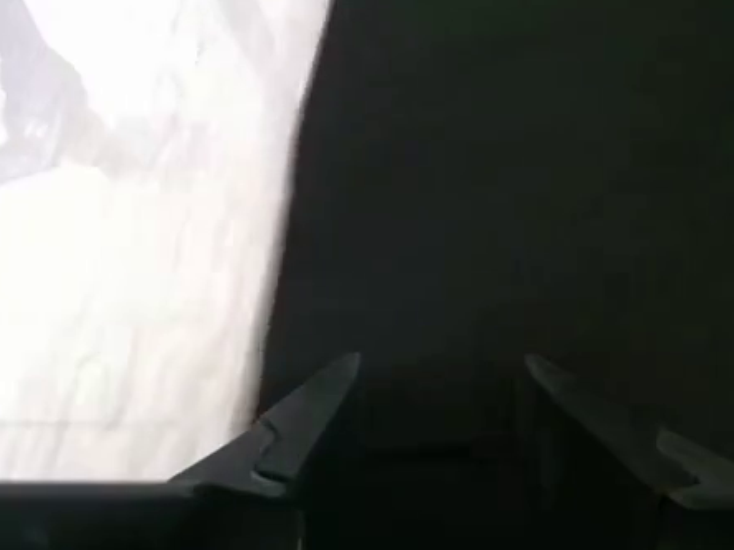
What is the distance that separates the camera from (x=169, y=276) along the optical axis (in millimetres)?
140

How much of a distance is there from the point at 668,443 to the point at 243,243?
0.107m

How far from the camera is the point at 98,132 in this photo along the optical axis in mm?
163

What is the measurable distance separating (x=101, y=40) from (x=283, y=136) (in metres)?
0.079

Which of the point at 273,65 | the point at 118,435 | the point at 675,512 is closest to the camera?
the point at 675,512

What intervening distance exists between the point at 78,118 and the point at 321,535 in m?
0.150

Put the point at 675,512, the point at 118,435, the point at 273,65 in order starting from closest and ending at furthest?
the point at 675,512 < the point at 118,435 < the point at 273,65

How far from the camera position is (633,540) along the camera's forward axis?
0.205ft

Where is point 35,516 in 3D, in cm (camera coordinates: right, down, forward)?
(-2.2, 1.6, 3.6)

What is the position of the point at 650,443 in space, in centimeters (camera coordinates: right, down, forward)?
(3.7, 2.2, 6.6)

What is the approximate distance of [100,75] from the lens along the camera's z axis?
0.172m

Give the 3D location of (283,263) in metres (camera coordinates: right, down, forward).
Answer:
(-0.021, -0.003, 0.137)

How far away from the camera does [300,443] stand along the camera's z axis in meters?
0.067

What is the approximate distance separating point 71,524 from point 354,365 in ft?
0.215

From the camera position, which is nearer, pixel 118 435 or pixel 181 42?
pixel 118 435

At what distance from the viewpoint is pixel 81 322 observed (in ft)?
0.452

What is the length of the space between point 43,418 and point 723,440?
15.4 cm

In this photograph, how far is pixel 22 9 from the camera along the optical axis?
0.192 metres

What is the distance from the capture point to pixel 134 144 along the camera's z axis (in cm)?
15.9

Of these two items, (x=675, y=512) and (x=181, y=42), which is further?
(x=181, y=42)

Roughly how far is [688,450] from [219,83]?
0.152m

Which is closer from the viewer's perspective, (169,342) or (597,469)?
(597,469)

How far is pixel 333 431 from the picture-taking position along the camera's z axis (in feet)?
0.243
